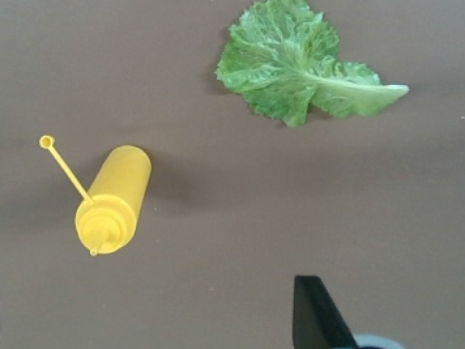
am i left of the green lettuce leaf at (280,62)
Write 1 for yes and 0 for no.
1
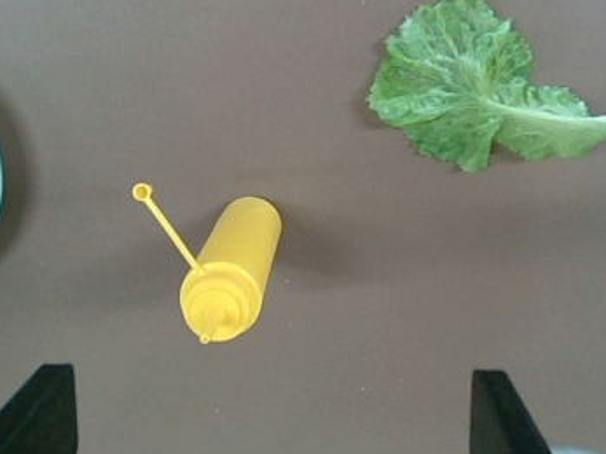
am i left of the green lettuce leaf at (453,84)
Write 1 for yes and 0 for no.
1
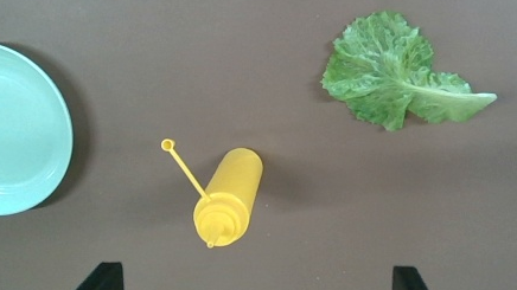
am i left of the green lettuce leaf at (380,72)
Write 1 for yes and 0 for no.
1
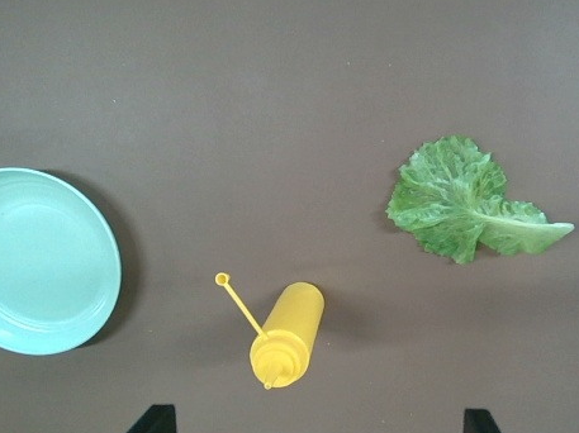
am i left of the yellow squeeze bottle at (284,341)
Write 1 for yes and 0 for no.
0
